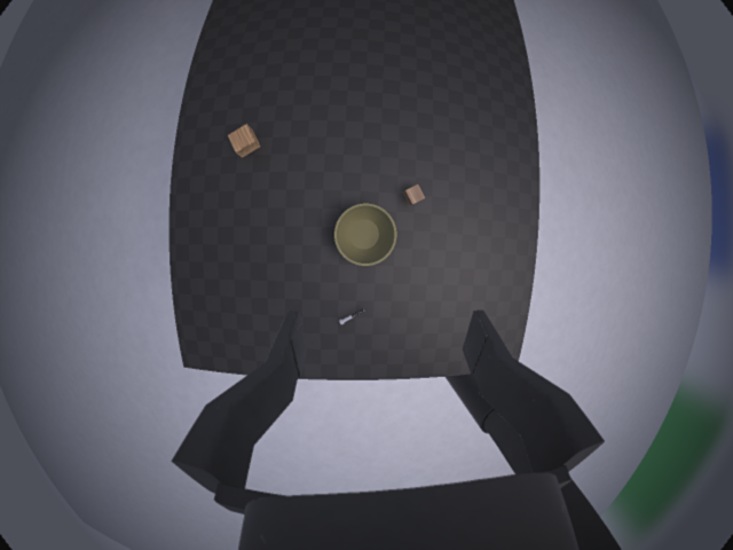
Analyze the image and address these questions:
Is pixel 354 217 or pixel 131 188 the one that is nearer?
pixel 354 217

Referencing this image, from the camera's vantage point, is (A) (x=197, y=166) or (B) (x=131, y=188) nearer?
(A) (x=197, y=166)

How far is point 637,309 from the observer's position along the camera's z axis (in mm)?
1421

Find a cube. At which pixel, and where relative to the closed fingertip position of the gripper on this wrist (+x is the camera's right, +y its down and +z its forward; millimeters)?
(244,140), offset (-190, -224, 241)

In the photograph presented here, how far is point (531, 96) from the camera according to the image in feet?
1.35

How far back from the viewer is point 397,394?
4.245 ft

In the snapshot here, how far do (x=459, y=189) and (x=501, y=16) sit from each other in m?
0.45

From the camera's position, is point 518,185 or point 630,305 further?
point 630,305

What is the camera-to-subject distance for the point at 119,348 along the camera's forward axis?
1116 mm

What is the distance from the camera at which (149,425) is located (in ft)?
3.97

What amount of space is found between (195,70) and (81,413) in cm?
252.5

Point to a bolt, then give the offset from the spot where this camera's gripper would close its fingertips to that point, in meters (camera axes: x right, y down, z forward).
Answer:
(351, 316), offset (-0.033, 0.043, 0.329)

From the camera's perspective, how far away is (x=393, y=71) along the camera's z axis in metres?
0.39

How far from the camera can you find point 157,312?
1.11 m

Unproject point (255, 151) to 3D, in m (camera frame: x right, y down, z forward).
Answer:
(-0.176, -0.196, 0.390)

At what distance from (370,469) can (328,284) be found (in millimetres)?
1475

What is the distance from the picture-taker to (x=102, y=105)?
0.87 m

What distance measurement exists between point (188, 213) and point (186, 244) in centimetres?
5.2

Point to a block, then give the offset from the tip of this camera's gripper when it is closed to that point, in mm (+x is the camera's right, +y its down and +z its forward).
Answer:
(414,195), offset (63, -144, 292)

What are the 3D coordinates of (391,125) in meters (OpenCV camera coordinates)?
(0.040, -0.240, 0.403)

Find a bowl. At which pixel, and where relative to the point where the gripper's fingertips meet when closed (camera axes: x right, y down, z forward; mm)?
[365, 234], offset (-10, -86, 312)
